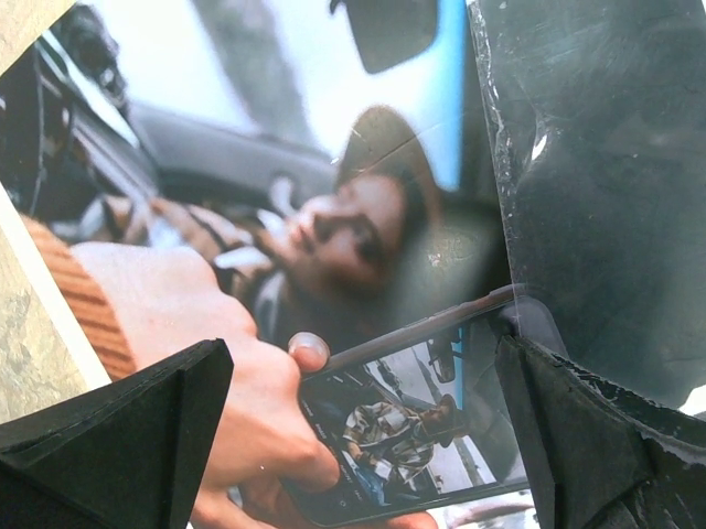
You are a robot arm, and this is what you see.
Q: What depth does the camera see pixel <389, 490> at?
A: 19 centimeters
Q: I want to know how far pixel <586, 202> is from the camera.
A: 13 centimeters
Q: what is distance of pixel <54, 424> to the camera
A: 8 centimeters
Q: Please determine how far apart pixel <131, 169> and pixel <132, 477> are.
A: 13 centimeters
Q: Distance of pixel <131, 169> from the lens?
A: 19 centimeters
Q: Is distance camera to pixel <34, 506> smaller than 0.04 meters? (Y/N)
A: N
